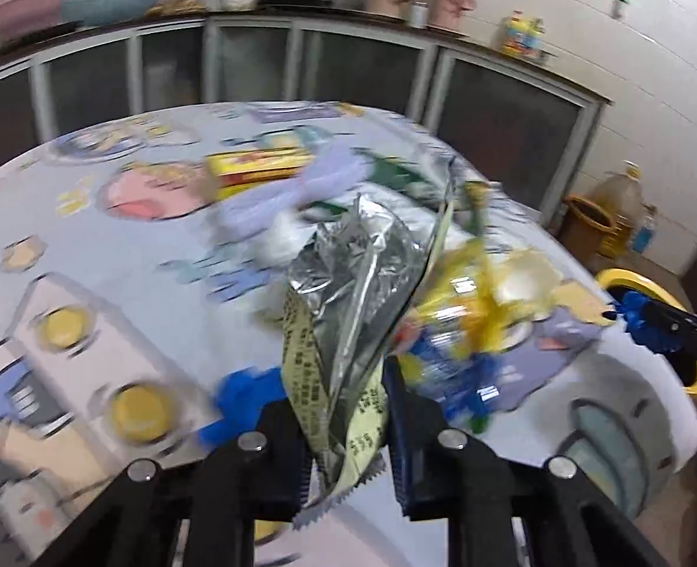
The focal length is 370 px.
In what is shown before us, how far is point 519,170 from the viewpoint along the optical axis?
1305 millimetres

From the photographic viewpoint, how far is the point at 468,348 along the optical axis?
252 mm

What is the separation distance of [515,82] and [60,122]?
172.0cm

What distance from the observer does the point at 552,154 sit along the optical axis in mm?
1199

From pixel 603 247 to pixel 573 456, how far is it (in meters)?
1.83

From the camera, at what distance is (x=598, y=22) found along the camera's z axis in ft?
3.65

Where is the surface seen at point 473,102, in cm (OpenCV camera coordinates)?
(47.8, -69.7, 121.7)

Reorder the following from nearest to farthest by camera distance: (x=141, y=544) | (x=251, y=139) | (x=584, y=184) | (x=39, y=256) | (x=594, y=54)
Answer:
(x=141, y=544), (x=39, y=256), (x=251, y=139), (x=594, y=54), (x=584, y=184)

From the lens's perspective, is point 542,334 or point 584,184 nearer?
point 542,334

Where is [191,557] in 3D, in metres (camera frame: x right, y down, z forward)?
(-0.025, 0.043, 0.041)

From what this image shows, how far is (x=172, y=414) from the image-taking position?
0.635ft

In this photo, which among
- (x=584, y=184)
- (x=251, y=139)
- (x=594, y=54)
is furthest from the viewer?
(x=584, y=184)

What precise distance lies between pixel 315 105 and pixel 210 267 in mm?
534

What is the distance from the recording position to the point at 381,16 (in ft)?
4.42

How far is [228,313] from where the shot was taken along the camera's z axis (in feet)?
0.85

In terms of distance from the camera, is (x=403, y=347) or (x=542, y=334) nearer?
(x=403, y=347)

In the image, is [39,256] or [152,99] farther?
[152,99]

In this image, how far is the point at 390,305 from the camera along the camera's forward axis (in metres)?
0.09

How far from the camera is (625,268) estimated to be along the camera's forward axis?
1.52m

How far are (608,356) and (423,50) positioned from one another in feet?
4.21

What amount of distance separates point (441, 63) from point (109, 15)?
1.40m

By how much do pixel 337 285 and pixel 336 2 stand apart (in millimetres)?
1787

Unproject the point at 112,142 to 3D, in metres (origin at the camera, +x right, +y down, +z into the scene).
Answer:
(-0.375, -0.222, 0.456)
